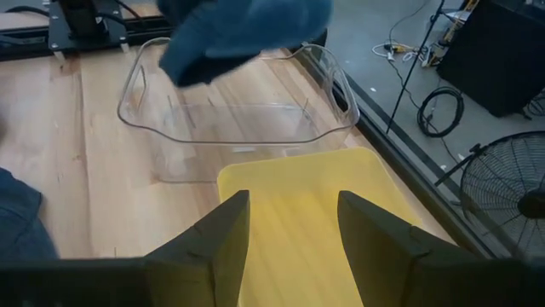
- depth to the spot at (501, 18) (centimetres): 173.1
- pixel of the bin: (238, 128)
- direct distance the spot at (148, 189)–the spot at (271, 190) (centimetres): 15.1
